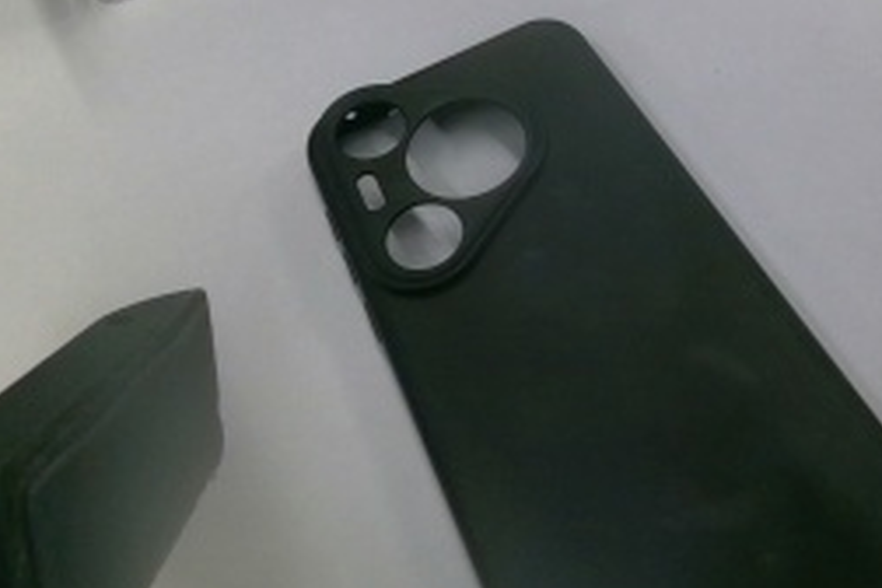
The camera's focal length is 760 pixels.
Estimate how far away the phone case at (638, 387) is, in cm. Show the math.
Physical size ≈ 7.6 cm
Opposite edges: (436, 471), (799, 321)
Size in pixels = √((799 − 436)² + (471 − 321)²) = 393 px
Depth = focal length × physical size / size in pixels = 760 × 7.6 / 393 = 14.7 cm
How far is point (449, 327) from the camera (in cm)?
15.9
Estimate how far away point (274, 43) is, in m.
0.23
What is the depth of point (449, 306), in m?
0.16
